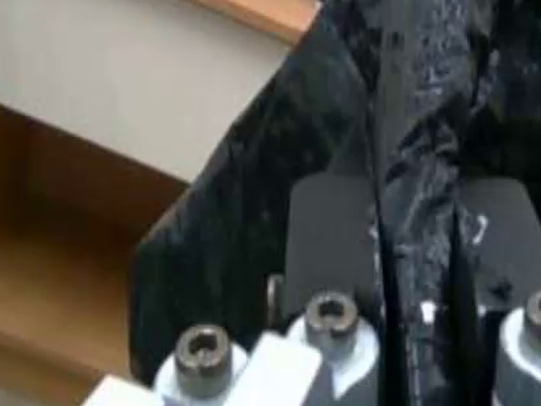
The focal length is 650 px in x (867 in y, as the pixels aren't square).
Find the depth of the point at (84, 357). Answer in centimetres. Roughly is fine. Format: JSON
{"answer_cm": 80}
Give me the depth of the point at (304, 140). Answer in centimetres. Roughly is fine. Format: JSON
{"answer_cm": 14}
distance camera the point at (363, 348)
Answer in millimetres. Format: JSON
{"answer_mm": 88}
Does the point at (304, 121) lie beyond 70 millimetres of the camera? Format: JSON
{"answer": true}
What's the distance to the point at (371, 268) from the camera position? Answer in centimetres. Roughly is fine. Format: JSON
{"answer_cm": 10}
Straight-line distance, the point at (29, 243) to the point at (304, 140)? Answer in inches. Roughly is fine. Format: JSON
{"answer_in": 35}
